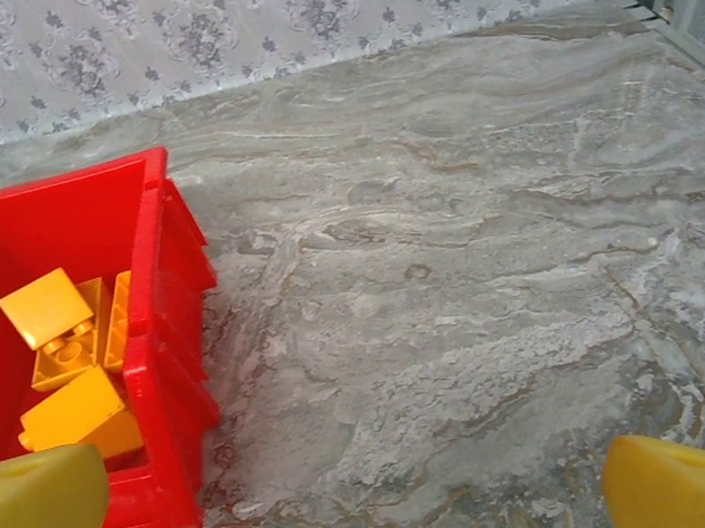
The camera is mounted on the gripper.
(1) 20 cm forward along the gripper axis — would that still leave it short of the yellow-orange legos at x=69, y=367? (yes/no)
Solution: No.
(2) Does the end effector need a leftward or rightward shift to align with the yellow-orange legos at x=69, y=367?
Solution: left
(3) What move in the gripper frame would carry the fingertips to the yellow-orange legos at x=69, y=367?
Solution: Left 14.0 cm, down 7.7 cm and forward 13.8 cm.
